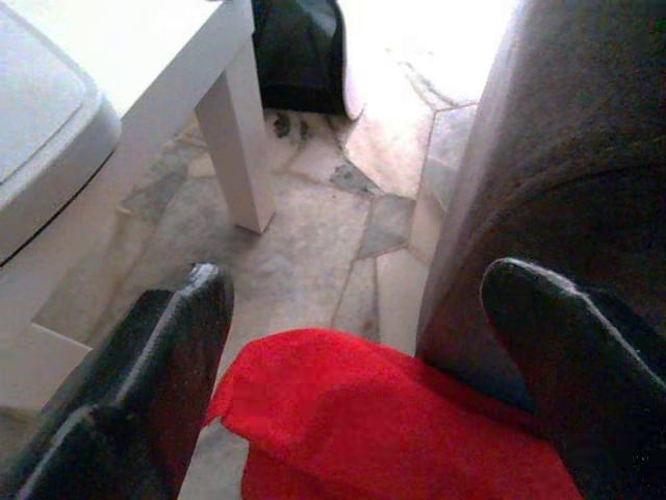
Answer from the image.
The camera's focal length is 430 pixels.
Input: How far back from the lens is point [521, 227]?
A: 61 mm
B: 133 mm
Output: B
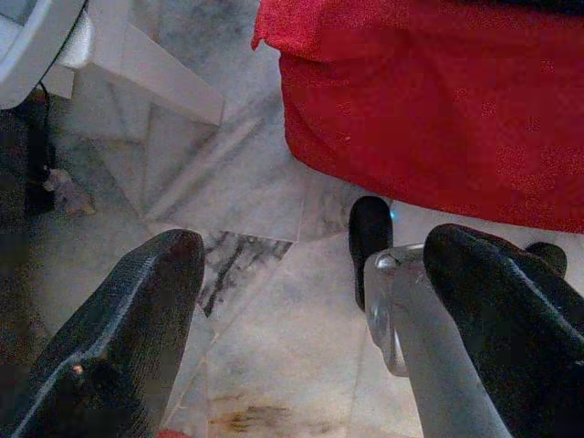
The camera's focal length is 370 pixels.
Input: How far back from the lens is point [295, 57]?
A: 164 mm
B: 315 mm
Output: B
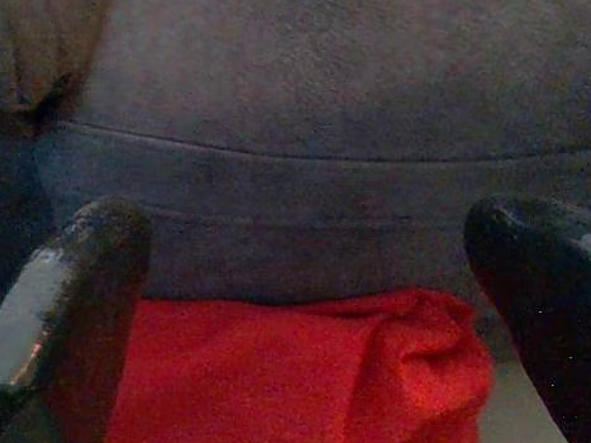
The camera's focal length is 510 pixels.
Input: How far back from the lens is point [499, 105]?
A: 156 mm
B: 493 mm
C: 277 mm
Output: C
